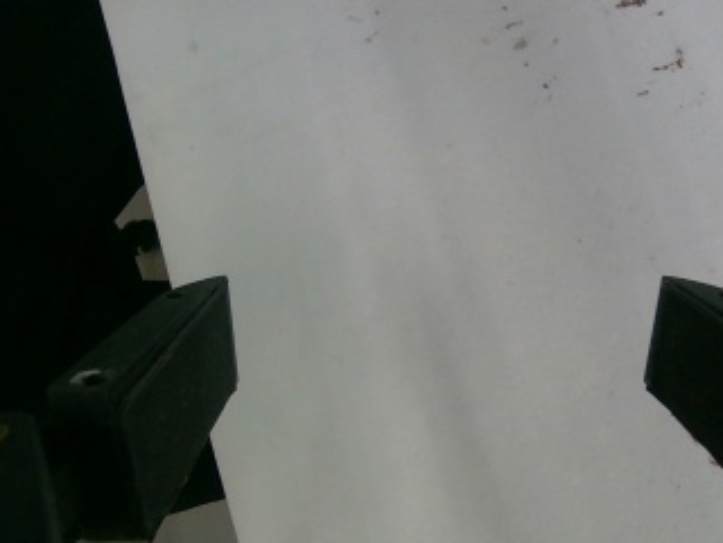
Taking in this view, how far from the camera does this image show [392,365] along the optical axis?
20.7cm

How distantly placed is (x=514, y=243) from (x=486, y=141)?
0.046 m

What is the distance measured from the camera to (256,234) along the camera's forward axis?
8.82 inches

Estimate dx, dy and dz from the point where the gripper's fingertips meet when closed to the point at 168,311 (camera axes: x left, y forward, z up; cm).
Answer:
(5.0, -2.4, 0.0)

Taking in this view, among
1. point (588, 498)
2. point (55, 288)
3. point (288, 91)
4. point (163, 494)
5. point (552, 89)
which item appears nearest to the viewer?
point (163, 494)

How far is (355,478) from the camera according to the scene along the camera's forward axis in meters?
0.204

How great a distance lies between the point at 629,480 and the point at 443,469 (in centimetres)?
7.3

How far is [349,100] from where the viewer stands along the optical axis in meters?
0.224

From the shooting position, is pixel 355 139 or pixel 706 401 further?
pixel 355 139

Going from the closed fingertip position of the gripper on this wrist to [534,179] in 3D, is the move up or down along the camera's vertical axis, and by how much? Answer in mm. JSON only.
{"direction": "up", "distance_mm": 46}

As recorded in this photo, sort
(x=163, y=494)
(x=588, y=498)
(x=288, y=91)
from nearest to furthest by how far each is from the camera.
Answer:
(x=163, y=494) < (x=588, y=498) < (x=288, y=91)

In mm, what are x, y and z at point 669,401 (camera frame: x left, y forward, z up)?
(-59, 90, -25)

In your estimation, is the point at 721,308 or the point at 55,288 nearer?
the point at 721,308

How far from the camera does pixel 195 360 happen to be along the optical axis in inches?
3.34

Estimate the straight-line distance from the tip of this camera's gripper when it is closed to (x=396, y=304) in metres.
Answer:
0.098

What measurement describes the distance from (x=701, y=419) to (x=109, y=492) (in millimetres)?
93

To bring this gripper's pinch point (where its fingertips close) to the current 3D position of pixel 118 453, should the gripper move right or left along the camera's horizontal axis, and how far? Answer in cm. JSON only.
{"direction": "left", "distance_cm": 4.7}

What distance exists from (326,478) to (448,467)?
0.051m

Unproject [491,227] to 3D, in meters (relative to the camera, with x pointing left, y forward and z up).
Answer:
(-0.056, 0.206, 0.019)

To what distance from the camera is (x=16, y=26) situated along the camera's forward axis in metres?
0.380

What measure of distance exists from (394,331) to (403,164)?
0.073m

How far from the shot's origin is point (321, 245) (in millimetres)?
218

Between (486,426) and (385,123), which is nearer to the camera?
(486,426)

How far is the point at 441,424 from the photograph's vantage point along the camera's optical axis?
20.0cm

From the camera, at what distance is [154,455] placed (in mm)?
71

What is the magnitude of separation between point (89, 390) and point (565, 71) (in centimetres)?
21.6

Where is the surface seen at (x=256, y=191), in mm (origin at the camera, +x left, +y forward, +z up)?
(47, 227, 36)
